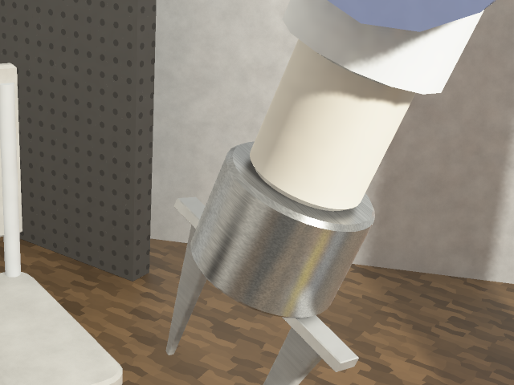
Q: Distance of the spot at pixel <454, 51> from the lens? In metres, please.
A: 0.33
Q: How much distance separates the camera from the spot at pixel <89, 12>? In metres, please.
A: 2.34
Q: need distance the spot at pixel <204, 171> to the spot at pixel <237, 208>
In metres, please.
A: 2.38
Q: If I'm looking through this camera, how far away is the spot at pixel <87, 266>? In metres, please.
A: 2.61
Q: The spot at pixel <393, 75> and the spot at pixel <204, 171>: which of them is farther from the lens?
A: spot at pixel <204, 171>
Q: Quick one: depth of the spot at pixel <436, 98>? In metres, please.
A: 2.54
